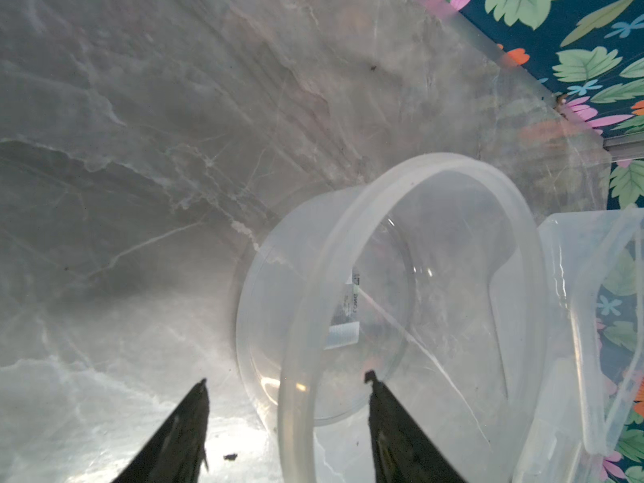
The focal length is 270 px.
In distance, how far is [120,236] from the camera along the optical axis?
0.354 feet

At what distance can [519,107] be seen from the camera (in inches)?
12.13

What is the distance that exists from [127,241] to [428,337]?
22.4 centimetres

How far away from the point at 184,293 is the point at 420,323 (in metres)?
0.183

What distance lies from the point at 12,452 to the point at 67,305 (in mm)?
54

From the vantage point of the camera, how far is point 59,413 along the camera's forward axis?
0.098 metres

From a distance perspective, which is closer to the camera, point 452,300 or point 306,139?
point 306,139

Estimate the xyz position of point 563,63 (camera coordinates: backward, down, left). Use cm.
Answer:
(-32.7, -18.3, -26.2)

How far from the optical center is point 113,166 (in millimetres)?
106

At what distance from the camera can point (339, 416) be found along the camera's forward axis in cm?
18.2

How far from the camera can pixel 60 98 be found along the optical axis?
0.095 meters

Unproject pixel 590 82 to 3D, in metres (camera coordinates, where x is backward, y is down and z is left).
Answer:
(-0.362, -0.178, -0.319)

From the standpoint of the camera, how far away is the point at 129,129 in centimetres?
10.8

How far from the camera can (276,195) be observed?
14.9 cm

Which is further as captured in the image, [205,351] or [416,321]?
[416,321]

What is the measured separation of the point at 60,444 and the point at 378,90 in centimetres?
24.4
